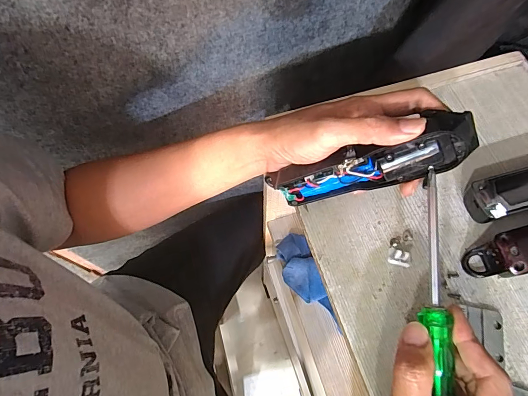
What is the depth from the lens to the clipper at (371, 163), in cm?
29.5
